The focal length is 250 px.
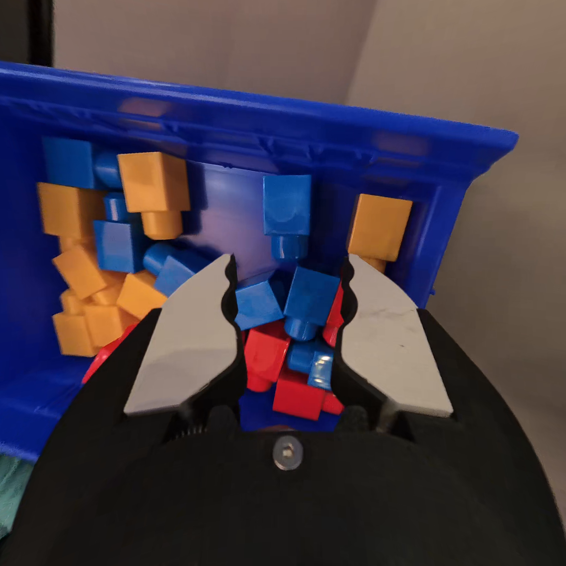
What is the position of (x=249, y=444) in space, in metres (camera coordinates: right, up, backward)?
(-0.006, -0.032, -0.051)

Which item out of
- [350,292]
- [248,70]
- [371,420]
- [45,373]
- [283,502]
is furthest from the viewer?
[45,373]

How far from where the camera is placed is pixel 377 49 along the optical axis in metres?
0.16

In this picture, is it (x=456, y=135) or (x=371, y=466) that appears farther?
(x=456, y=135)

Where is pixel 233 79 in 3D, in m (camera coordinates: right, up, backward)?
(-0.035, 0.143, -0.176)

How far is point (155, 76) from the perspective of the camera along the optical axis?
0.604 ft

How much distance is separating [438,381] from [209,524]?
59mm

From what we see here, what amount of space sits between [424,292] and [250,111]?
130mm

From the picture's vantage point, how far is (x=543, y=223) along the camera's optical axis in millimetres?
167

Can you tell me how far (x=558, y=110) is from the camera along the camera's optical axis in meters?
0.15

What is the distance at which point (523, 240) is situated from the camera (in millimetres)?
172

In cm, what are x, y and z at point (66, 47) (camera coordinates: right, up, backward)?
(-16.1, 17.6, -18.9)

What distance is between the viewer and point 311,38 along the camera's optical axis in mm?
161

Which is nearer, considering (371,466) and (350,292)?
(371,466)

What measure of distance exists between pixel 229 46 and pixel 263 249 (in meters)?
0.14

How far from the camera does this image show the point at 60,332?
0.741 ft

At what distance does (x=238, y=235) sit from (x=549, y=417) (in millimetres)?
297

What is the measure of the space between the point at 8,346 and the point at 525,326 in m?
0.39

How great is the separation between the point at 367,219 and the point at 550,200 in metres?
0.13

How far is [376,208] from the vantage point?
153 mm

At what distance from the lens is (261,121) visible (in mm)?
99

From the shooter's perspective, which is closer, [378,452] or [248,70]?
[378,452]

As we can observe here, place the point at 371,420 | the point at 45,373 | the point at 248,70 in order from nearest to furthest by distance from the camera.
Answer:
1. the point at 371,420
2. the point at 248,70
3. the point at 45,373
